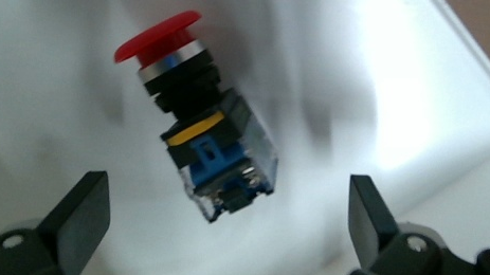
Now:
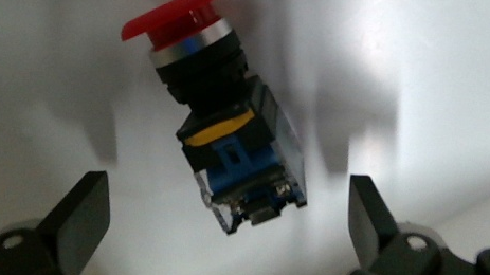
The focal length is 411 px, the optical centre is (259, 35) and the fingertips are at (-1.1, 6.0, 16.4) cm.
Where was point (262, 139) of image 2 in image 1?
[231, 137]
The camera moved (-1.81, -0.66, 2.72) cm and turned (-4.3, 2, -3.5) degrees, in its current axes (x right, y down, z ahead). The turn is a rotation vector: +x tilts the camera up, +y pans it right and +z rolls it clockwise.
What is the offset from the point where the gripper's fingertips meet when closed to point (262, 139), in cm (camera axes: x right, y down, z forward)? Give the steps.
Match in image 1: (231, 137)
Lens distortion: small
Without the rotation = (231, 137) rotated by (4.3, -2, 3.5) degrees = (212, 103)
Disparity in x = 212 - 262 = -50 px
Pixels from centre = 212 - 259 = -47 px
Depth = (focal length * move right - pixels from centre * move ahead) / disparity = (411 * (-1.81) - (-47) * 2.72) / (-50) = (-743.91 - (-127.84)) / (-50) = -616.07 / (-50) = 12.3 cm
Right of the camera = (x - centre x) * depth / focal length = (262 - 259) * 12.3 / 411 = 0.1 cm
Down from the camera = (y - centre y) * depth / focal length = (139 - 35) * 12.3 / 411 = 3.1 cm
Offset = (right, down, depth) - fingertips = (0.1, 3.1, 12.3) - (-1.1, 6.0, 16.4) = (1.2, -2.9, -4.1) cm
If I closed now, would that point be between the fingertips? no
